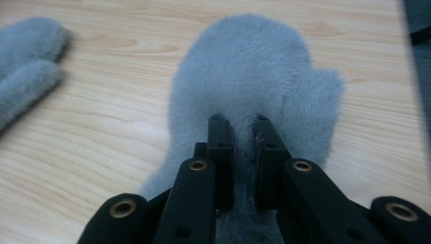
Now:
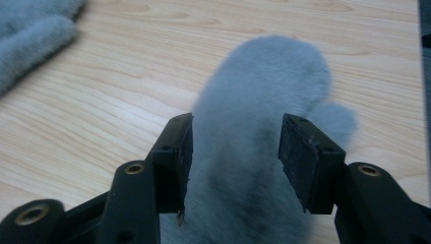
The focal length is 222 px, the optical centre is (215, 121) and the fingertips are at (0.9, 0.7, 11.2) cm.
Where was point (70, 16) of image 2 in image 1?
[53, 58]
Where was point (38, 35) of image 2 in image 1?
[19, 83]
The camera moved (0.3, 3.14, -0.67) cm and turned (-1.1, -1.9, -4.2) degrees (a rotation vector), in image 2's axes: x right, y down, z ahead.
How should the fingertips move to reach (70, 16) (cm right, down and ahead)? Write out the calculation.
In image 1: (53, 58)
Lens distortion: small
Without the rotation = (53, 58) rotated by (1.1, 1.9, 4.2) degrees = (68, 44)
Shift in y = 44 − 16 = 28 px
Pixels from centre = 44 − 121 = -77 px
Depth = (focal length × move down − pixels from centre × move ahead) / shift = (222 × 3.14 − (-77) × (-0.67)) / 28 = (697.08 − 51.59) / 28 = 645.49 / 28 = 23.1 cm
Right of the camera ≈ -15.3 cm
Down from the camera ≈ -11.0 cm
From the fingertips = (right, down, depth) − fingertips = (-15.3, -11.0, 23.1) − (0.9, 0.7, 11.2) = (-16.2, -11.7, 11.9) cm
Between the fingers? no
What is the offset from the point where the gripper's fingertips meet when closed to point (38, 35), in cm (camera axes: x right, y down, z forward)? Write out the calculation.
In image 1: (19, 83)
Lens distortion: small
Without the rotation = (19, 83) rotated by (1.1, 1.9, 4.2) degrees = (34, 66)
Shift in y = 66 − 35 = 31 px
Pixels from centre = 66 − 121 = -55 px
Depth = (focal length × move down − pixels from centre × move ahead) / shift = (222 × 3.14 − (-55) × (-0.67)) / 31 = (697.08 − 36.85) / 31 = 660.23 / 31 = 21.3 cm
Right of the camera ≈ -17.2 cm
Down from the camera ≈ -8.4 cm
From the fingertips = (right, down, depth) − fingertips = (-17.2, -8.4, 21.3) − (0.9, 0.7, 11.2) = (-18.1, -9.1, 10.1) cm
Between the fingers? no
